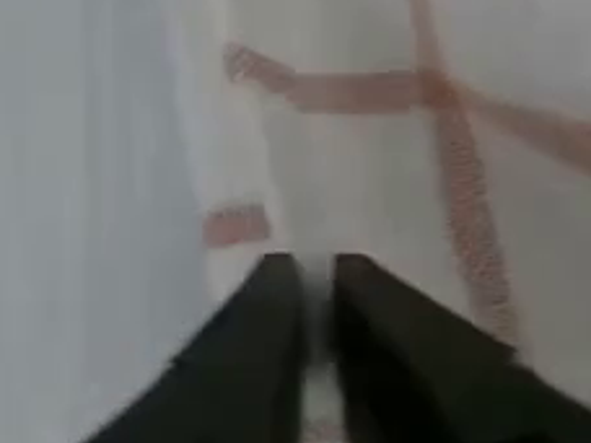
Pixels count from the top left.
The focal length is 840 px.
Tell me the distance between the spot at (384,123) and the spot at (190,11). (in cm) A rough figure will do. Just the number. 4
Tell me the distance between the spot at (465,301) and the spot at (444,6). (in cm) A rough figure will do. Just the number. 5
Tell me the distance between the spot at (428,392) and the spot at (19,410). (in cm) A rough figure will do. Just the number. 10
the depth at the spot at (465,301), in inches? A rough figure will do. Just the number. 5
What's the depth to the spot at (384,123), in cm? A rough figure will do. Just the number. 13
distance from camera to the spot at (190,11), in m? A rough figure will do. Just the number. 0.14
